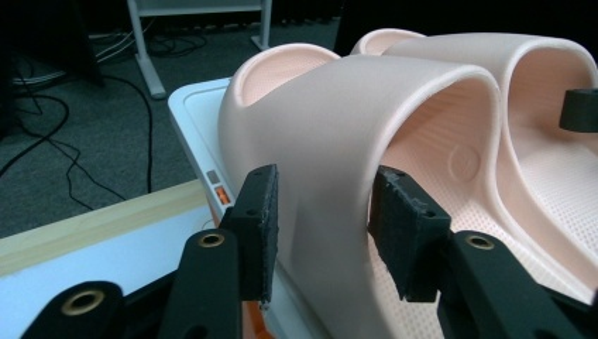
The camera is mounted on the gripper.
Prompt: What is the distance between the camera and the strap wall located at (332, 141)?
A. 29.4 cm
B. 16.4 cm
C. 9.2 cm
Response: C. 9.2 cm

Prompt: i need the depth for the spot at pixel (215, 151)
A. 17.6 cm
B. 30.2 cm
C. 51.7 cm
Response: A. 17.6 cm

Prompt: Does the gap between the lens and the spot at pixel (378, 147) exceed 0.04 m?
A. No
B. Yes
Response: B. Yes

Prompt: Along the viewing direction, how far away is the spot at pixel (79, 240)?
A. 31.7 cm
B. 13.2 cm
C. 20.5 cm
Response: A. 31.7 cm

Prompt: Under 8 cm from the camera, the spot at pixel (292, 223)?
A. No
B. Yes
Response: A. No

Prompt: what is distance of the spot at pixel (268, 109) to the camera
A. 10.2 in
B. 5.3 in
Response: B. 5.3 in

